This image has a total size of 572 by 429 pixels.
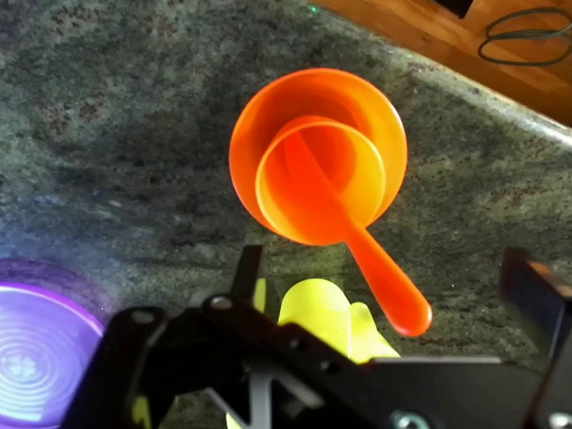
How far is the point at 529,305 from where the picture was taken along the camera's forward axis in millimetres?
137

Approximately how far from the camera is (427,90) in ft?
1.07

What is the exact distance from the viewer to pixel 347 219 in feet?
0.87

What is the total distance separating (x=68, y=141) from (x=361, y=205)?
0.719 feet

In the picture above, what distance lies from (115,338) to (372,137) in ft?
0.80

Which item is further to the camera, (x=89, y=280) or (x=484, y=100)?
(x=89, y=280)

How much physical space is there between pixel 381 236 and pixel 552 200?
0.15 metres

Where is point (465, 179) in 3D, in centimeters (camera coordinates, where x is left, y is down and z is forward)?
(-14.7, -2.8, 35.2)

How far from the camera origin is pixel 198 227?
357mm

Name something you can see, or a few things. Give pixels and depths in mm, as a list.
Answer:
- bowl (319, 89): 300 mm
- cup (360, 185): 296 mm

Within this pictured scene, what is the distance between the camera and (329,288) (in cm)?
36.0

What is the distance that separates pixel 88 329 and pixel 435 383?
1.188 feet

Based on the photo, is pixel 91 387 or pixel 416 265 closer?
pixel 91 387

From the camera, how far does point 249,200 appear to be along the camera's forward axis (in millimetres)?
303

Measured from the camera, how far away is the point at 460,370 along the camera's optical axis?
3.63 inches

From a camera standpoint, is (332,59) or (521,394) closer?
(521,394)

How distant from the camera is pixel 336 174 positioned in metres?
0.33

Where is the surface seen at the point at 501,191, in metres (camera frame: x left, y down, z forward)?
(-0.179, -0.019, 0.357)
